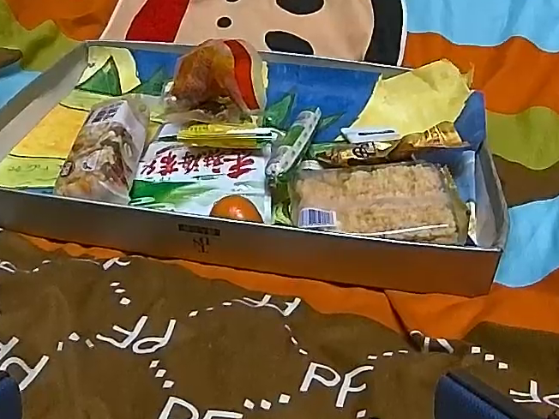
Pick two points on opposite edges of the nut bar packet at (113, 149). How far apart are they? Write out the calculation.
Physical span: about 4.8 cm
Endpoints: (74, 138), (141, 158)
Span in pixels = sqrt((141 - 74)^2 + (158 - 138)^2) = 70 px
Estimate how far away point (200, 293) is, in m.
0.33
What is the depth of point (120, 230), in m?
0.37
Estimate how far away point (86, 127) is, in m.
0.44
